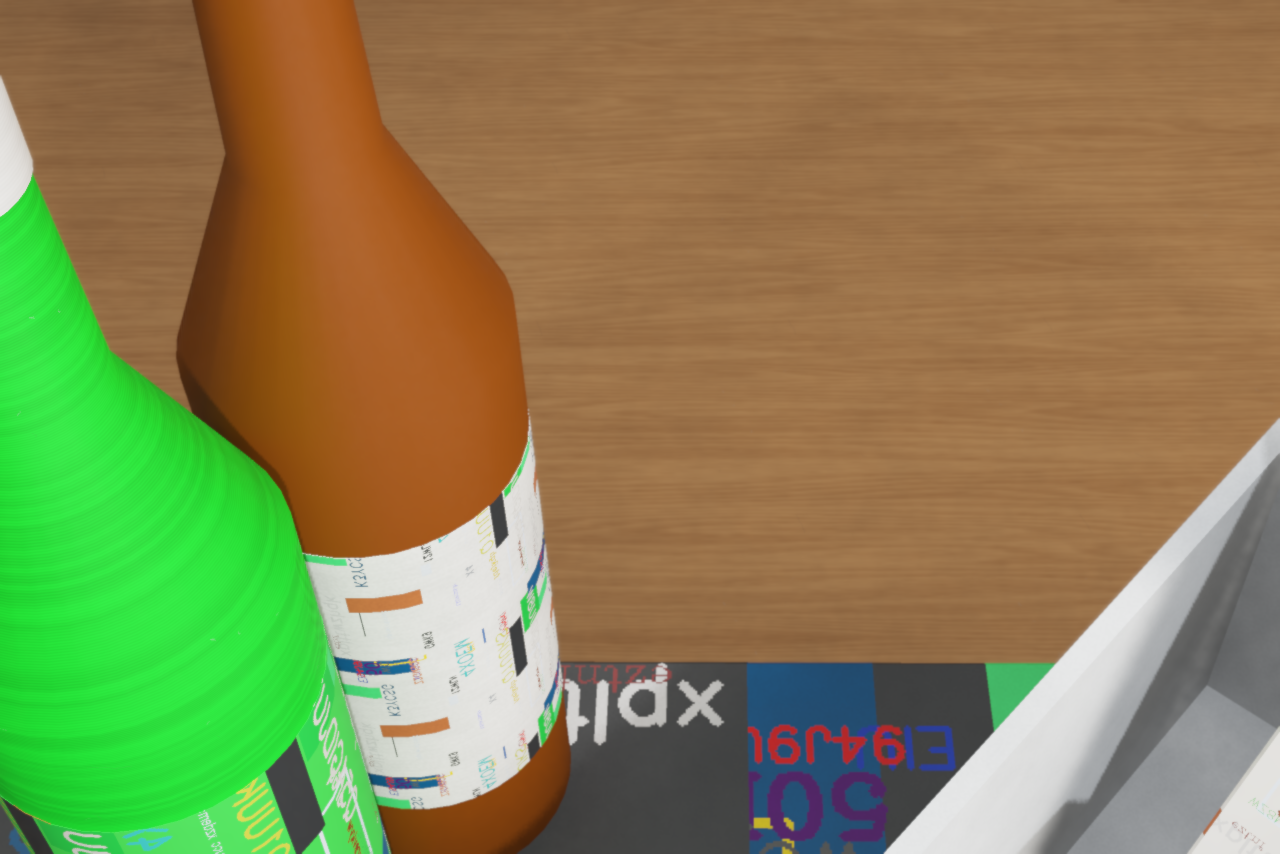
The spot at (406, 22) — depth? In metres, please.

1.9 metres

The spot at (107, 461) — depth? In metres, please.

0.3 metres

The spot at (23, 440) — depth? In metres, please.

0.3 metres

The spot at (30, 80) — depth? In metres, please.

1.9 metres

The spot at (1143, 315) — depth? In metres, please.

1.6 metres

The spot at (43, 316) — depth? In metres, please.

0.3 metres

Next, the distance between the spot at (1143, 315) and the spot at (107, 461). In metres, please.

1.4 metres

